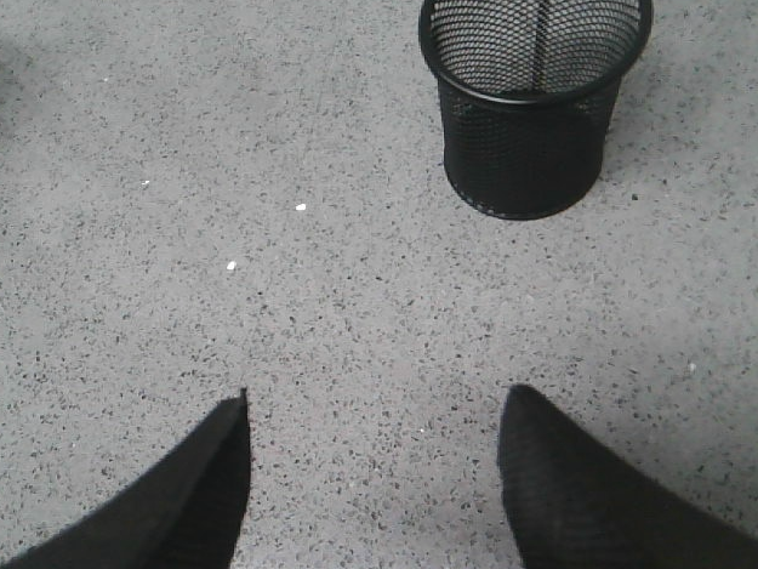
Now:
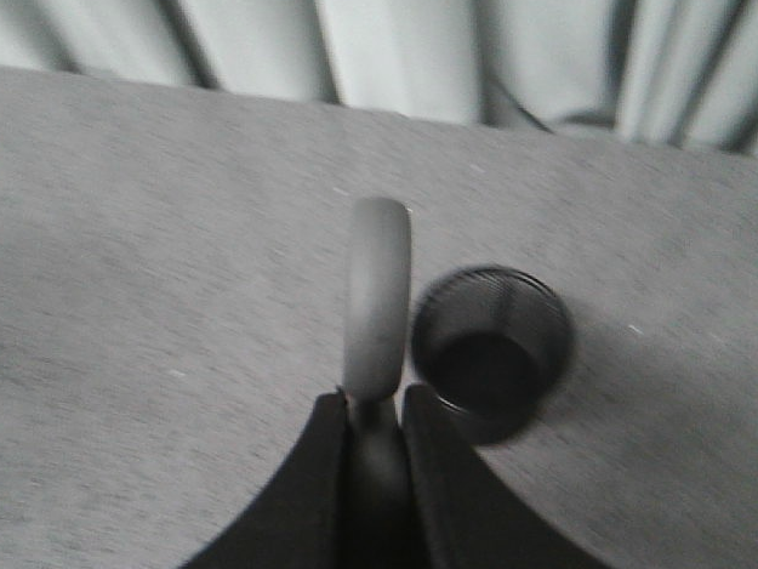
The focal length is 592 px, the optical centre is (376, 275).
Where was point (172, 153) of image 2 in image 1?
out of view
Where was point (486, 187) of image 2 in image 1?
out of view
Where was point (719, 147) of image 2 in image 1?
out of view
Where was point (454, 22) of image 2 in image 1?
out of view
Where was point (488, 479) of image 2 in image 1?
on the gripper
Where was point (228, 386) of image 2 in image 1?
[202, 185]
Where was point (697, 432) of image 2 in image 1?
out of view
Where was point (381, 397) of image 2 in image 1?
on the gripper
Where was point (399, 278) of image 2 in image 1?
moved
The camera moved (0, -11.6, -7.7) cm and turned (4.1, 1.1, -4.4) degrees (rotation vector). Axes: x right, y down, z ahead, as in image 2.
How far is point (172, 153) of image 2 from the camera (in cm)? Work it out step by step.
In image 1: out of view, so can't triangulate
Depth ≈ 54.2 cm
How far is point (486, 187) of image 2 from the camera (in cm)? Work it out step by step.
In image 1: out of view, so can't triangulate
Depth ≈ 48.3 cm
